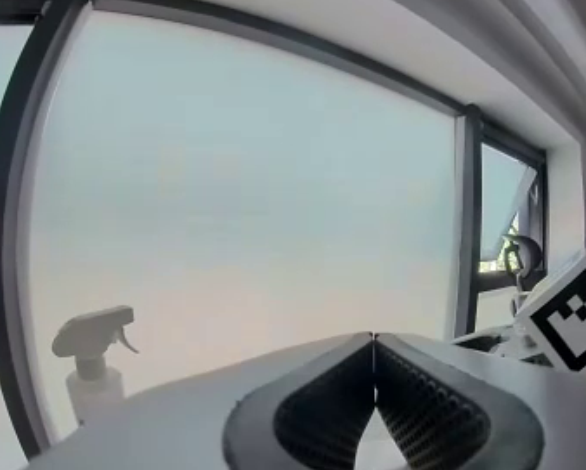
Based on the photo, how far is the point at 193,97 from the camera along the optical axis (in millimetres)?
728

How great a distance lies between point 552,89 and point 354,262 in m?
1.340

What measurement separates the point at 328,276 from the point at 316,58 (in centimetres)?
74.3

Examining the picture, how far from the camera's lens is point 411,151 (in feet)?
3.064

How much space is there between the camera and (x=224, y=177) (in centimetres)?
77.2

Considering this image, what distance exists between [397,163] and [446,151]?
302 mm

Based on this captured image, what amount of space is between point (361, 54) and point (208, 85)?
515mm

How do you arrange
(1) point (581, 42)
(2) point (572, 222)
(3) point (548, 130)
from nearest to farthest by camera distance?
(1) point (581, 42) → (3) point (548, 130) → (2) point (572, 222)

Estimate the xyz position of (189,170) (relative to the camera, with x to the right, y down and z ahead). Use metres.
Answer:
(-0.297, -0.174, 0.746)

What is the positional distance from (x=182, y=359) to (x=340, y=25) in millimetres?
1103

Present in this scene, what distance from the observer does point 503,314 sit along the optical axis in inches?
44.12

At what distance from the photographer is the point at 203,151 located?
0.750 metres

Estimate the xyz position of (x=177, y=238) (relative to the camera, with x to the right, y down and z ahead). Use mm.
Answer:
(-323, 13, 752)

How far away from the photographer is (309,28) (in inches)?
27.08

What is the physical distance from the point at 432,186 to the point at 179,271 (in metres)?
0.974

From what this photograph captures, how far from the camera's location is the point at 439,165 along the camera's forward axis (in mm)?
979

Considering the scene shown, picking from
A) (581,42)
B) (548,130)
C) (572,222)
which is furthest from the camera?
(572,222)

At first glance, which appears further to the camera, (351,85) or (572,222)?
(572,222)

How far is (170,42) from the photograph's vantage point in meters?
0.688

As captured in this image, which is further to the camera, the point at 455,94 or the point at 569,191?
the point at 569,191

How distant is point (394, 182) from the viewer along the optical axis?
3.022 ft

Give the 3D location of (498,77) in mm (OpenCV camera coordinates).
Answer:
(710, -579, 641)

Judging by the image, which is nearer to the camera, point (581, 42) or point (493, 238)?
point (581, 42)
